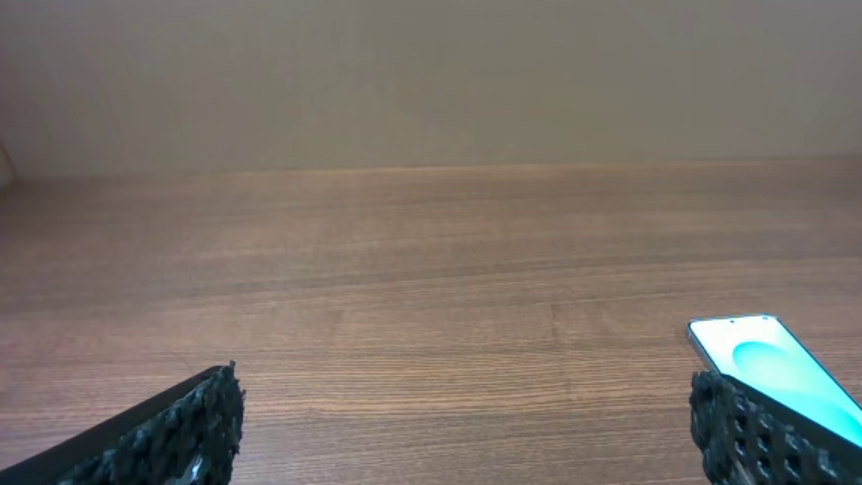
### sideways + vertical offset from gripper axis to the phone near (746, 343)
It's 18.9 centimetres right and 15.1 centimetres down.

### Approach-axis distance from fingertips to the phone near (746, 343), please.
I'd say 19.4 centimetres.

